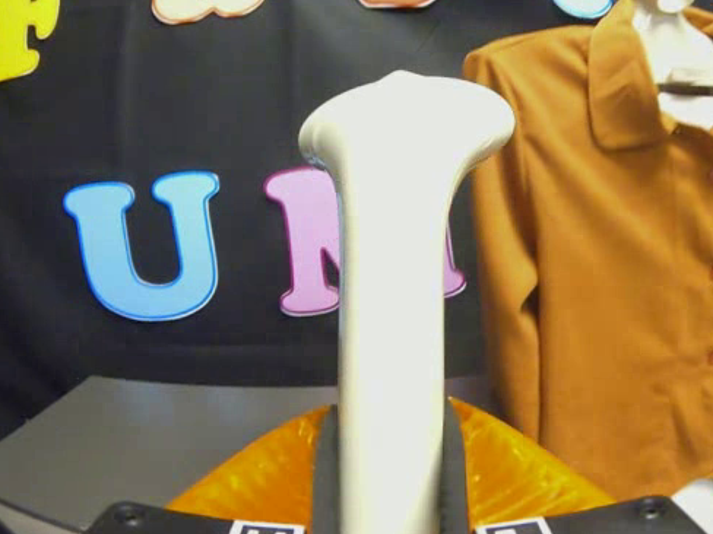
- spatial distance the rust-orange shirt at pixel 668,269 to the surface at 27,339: 114.6 cm
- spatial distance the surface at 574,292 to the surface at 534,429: 14.7 cm
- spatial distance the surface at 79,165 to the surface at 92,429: 60.7 cm
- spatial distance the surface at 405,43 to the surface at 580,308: 72.1 cm
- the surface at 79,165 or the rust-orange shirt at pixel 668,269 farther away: The surface at 79,165
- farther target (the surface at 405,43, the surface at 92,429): The surface at 405,43
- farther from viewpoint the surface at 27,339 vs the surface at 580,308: The surface at 27,339
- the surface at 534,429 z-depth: 38.4 cm
